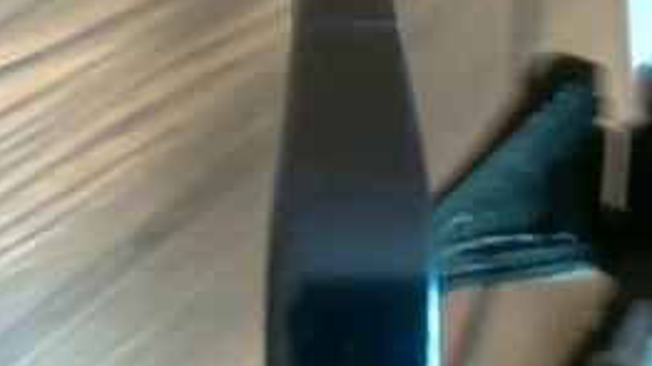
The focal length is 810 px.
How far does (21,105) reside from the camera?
23.3cm

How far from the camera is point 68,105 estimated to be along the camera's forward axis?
0.244 meters

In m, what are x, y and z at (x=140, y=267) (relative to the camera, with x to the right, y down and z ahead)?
(-0.061, 0.028, 0.270)

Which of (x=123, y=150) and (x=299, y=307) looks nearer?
(x=299, y=307)

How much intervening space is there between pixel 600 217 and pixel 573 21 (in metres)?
0.296

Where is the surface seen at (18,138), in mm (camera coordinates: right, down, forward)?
(-87, -12, 233)

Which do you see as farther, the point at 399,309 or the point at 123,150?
the point at 123,150

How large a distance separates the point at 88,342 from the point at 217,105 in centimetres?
9.2

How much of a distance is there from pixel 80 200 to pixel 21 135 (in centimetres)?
2.8

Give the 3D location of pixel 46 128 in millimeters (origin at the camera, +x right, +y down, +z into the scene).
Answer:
(-81, -16, 239)

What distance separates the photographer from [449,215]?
200 mm

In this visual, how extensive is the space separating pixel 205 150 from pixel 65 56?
0.061 m

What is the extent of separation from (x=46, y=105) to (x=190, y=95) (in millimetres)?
54

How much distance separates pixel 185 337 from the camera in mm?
289

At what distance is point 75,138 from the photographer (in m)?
0.247

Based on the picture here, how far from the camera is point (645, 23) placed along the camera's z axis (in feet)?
1.911

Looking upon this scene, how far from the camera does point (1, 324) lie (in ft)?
0.769

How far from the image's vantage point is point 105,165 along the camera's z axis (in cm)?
25.6

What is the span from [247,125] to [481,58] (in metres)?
0.169

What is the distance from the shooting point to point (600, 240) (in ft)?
0.773
